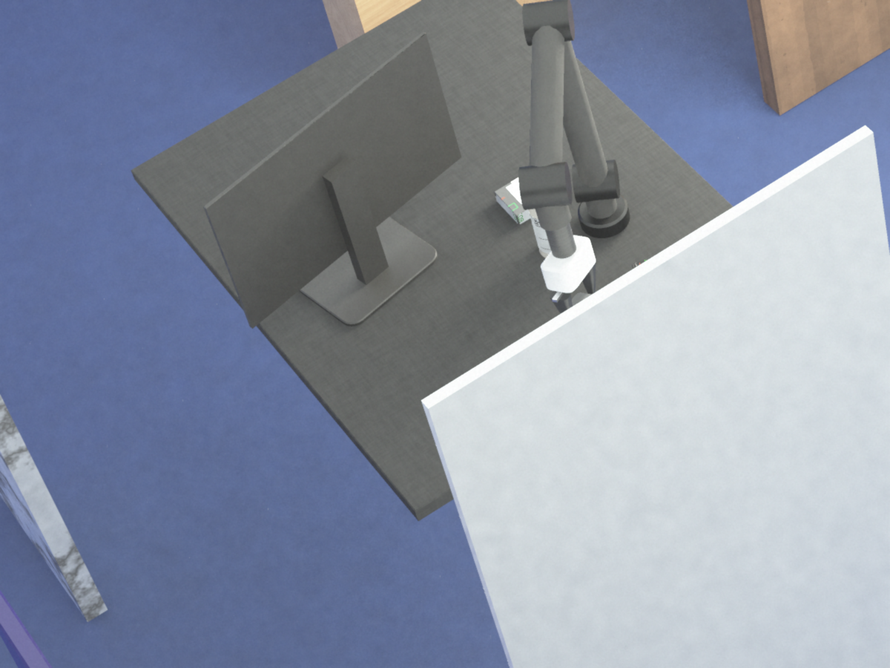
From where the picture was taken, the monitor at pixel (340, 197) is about 5.1 metres away.
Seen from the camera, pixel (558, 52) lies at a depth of 4.8 metres.
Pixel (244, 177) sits 5.0 metres from the camera.
